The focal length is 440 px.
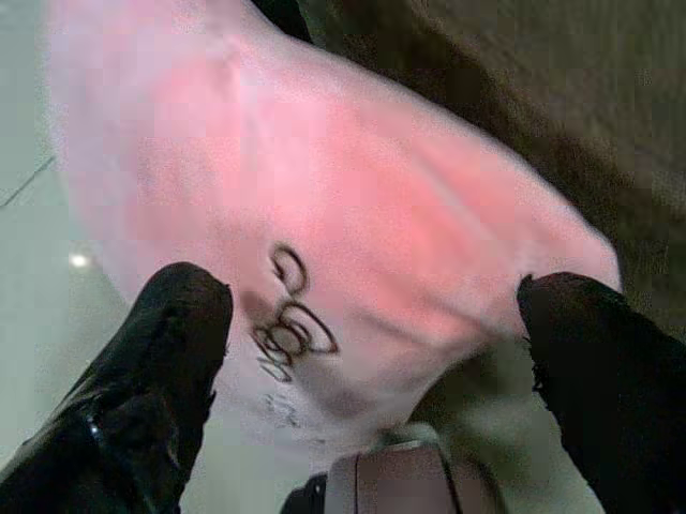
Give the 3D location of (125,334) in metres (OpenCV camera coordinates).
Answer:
(-0.036, 0.013, 0.071)

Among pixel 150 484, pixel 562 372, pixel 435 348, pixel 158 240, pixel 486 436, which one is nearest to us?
pixel 150 484

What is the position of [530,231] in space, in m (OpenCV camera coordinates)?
(0.042, -0.005, 0.100)

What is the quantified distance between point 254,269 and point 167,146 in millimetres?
49

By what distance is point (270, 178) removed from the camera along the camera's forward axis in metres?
0.115

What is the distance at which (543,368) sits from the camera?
9.2 centimetres

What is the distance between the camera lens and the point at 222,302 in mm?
99

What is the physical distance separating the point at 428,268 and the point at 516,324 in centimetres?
2.7

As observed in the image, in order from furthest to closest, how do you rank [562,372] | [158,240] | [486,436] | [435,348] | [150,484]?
[486,436] > [158,240] > [435,348] > [562,372] > [150,484]

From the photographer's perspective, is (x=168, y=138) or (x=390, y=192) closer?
(x=390, y=192)

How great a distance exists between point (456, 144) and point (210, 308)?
0.065 metres

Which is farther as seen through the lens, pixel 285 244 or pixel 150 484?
pixel 285 244

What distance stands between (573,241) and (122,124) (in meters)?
0.149

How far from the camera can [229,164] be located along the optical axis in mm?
122

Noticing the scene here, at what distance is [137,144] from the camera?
14.9 cm

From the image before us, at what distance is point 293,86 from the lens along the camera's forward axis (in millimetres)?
113

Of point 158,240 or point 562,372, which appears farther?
point 158,240

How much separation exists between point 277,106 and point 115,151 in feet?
0.270

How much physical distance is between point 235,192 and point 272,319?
40 millimetres

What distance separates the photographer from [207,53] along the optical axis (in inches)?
5.17

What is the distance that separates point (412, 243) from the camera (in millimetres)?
103

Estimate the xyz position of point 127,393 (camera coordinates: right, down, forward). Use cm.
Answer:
(-3.0, 1.9, 6.0)

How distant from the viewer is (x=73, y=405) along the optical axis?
0.060 metres
